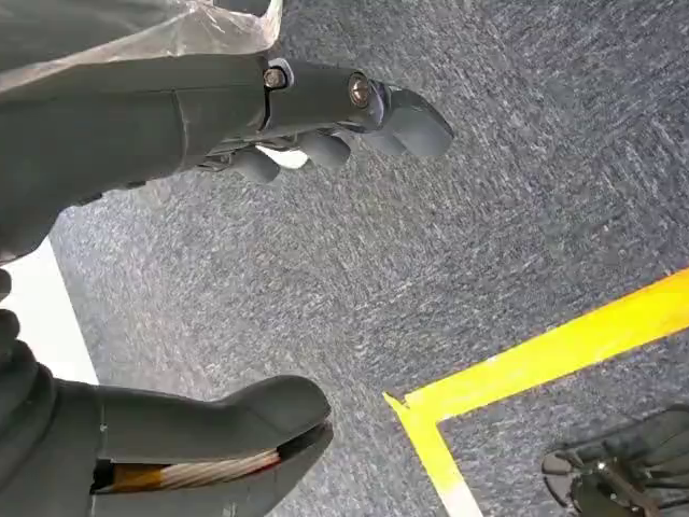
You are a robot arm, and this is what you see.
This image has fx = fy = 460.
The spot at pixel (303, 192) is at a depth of 869 mm.
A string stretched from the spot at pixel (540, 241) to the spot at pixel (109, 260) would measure 1201 mm.
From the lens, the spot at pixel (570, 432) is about 631 mm away.
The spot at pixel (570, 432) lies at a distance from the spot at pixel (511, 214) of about 308 mm.
